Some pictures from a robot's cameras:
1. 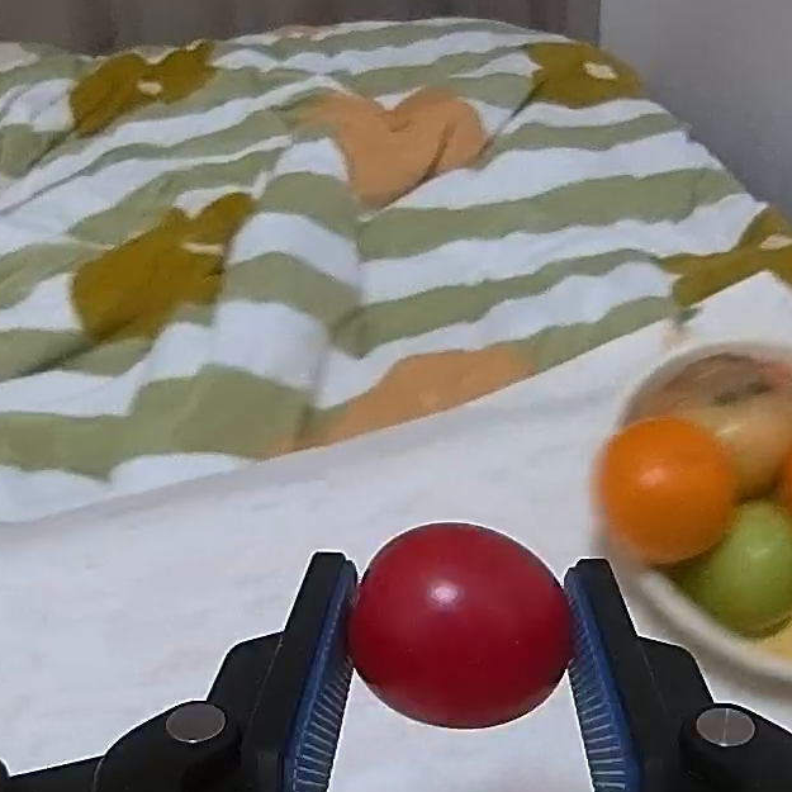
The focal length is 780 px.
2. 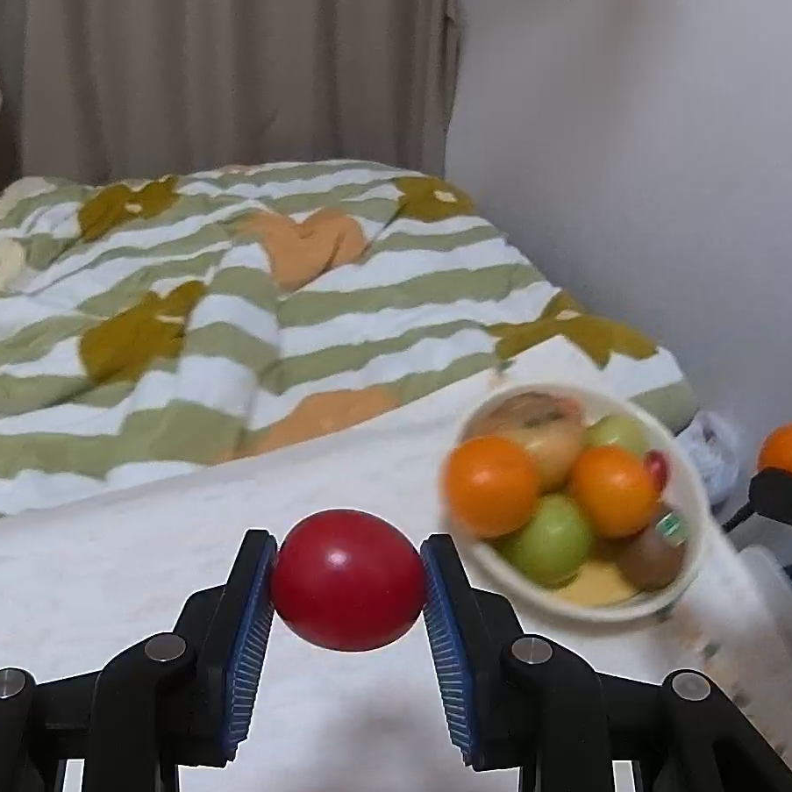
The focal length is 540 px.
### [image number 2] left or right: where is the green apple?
right

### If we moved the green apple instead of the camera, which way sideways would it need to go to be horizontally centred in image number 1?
left

